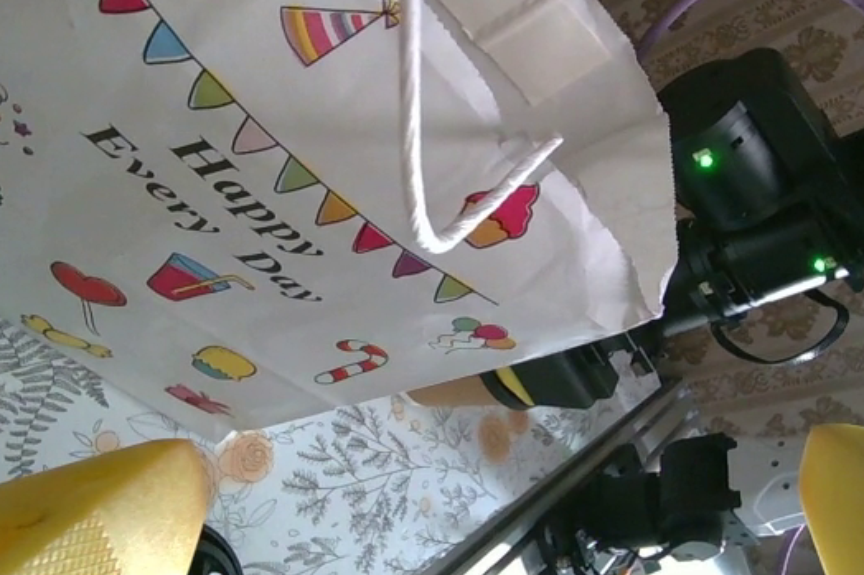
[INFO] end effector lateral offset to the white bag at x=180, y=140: Left 88 mm.
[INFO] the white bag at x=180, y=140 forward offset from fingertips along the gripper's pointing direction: 100 mm.
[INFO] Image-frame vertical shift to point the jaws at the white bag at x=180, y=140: Up.
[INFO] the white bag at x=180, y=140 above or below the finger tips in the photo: Above.
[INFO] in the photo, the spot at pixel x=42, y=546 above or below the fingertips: Below.
